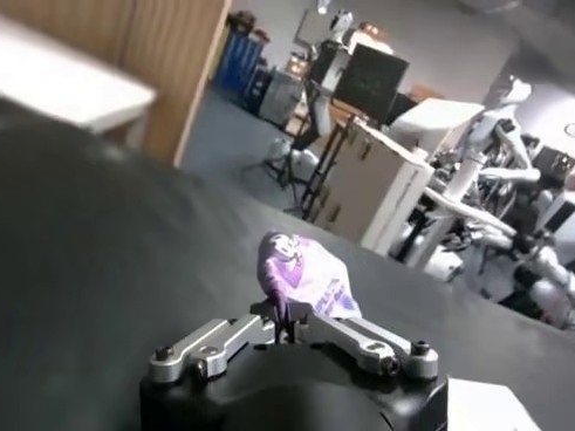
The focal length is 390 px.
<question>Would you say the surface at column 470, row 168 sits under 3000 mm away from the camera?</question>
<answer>yes</answer>
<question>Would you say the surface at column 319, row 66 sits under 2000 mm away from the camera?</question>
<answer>no</answer>
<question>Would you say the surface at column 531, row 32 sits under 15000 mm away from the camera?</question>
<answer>yes</answer>
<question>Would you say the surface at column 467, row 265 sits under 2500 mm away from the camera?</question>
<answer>no</answer>
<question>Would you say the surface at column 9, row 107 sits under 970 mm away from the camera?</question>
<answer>yes</answer>
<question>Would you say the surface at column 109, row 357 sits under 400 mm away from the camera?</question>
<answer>yes</answer>
